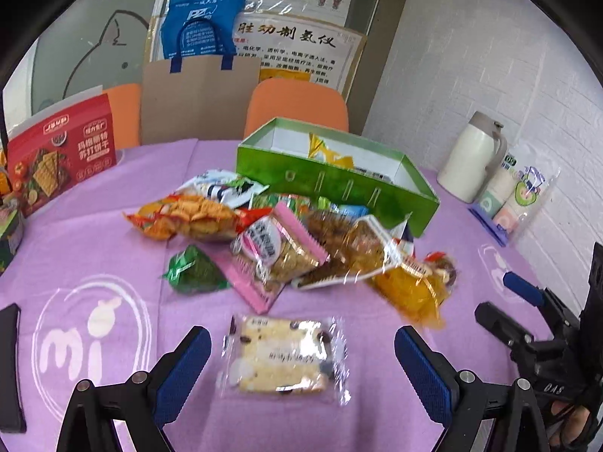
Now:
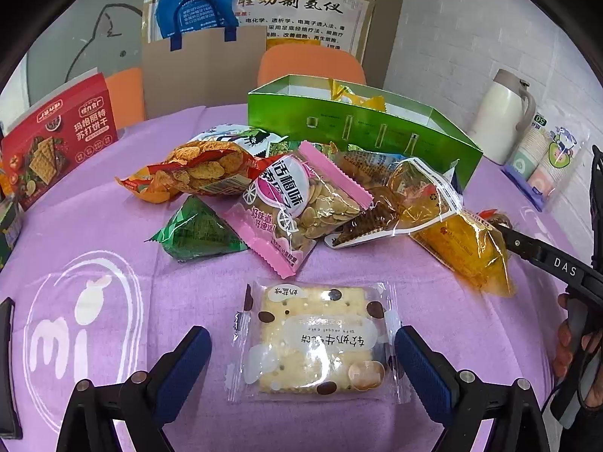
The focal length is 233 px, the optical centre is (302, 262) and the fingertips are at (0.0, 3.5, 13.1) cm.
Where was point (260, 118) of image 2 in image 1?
[246, 166]
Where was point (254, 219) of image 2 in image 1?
[238, 265]
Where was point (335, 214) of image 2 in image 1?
[299, 265]
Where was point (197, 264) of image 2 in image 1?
[194, 297]
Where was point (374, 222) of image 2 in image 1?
[330, 271]
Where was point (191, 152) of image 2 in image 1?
[191, 208]
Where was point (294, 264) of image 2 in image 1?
[266, 302]
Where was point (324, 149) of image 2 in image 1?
[296, 206]
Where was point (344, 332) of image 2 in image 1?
[299, 352]
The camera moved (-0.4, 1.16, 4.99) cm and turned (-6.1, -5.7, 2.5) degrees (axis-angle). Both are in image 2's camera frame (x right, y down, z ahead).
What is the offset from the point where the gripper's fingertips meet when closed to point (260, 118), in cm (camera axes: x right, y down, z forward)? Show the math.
In image 1: (246, 166)
Lens distortion: too large to triangulate
Depth ≈ 21.7 cm
Right of the camera ≈ -4.7 cm
Down from the camera ≈ -15.8 cm
From the fingertips = (right, down, depth) − fingertips = (-4.7, -15.8, 21.7) − (0.0, 3.5, 13.1) = (-4.7, -19.3, 8.6) cm
Would closing now pinch that exact spot? no
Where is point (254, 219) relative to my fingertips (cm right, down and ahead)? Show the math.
In image 1: (238, 265)
Lens distortion: small
With the camera's turn undone = (238, 265) rotated by (6.1, 5.7, -2.5) degrees = (262, 243)
Shift in y = 243 − 219 = 24 px
Pixels from centre = 243 − 262 = -19 px
Depth = (focal length × move down − pixels from centre × move ahead) / shift = (233 × 1.16 − (-19) × 4.99) / 24 = (270.28 − (-94.81)) / 24 = 365.09 / 24 = 15.2 cm
Right of the camera = (x − centre x) × depth / focal length = (254 − 302) × 15.2 / 233 = -3.1 cm
Down from the camera = (y − centre y) × depth / focal length = (219 − 262) × 15.2 / 233 = -2.8 cm
From the fingertips = (right, down, depth) − fingertips = (-3.1, -2.8, 15.2) − (0.0, 3.5, 13.1) = (-3.1, -6.3, 2.1) cm
Would closing now pinch that exact spot? no
